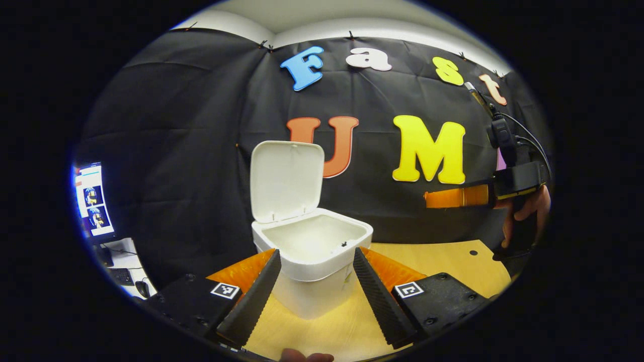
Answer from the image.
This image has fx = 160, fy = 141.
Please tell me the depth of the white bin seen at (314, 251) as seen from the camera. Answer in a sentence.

From the lens, the white bin seen at (314, 251) is about 44.0 cm away.

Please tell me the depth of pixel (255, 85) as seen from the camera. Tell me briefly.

From the lens, pixel (255, 85) is about 68.4 cm away.

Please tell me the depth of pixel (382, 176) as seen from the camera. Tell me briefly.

From the lens, pixel (382, 176) is about 60.7 cm away.

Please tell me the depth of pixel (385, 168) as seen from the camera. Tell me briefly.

From the lens, pixel (385, 168) is about 59.9 cm away.

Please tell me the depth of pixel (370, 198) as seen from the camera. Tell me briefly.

From the lens, pixel (370, 198) is about 63.2 cm away.

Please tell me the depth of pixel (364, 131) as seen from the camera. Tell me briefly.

From the lens, pixel (364, 131) is about 60.3 cm away.

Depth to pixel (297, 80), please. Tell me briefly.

Pixel (297, 80) appears at a camera distance of 65.0 cm.

